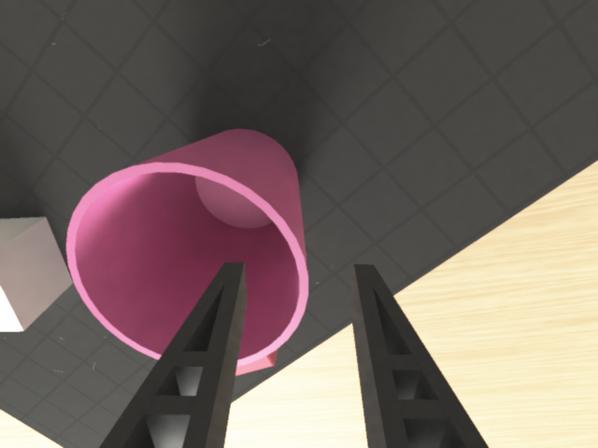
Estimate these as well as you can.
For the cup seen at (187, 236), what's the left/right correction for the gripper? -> I need to move sideways to line up with the cup seen at (187, 236), and the move is 5.8 cm left.
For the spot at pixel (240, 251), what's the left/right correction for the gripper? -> I need to move sideways to line up with the spot at pixel (240, 251), and the move is 3.2 cm left.
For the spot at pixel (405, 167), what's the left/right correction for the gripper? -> I need to move sideways to line up with the spot at pixel (405, 167), and the move is 5.5 cm right.
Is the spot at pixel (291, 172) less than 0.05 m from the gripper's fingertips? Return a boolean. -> false
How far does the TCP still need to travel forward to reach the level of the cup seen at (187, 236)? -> The remaining forward travel before the fingers are even with the cup seen at (187, 236) is 9.4 cm.
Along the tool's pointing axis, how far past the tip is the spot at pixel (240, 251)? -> For the fingertips to be even with the spot at pixel (240, 251), the arm must advance 9.6 cm.
